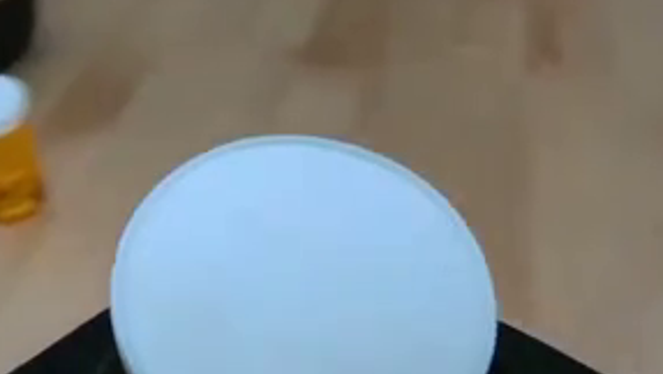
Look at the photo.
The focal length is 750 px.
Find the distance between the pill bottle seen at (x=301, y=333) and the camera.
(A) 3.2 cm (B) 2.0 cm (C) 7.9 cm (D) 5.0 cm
(C) 7.9 cm

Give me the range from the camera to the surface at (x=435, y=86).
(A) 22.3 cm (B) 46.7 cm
(B) 46.7 cm

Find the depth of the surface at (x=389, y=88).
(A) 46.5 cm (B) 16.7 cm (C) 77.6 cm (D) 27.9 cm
(A) 46.5 cm

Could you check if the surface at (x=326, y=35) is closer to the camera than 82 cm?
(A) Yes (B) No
(A) Yes

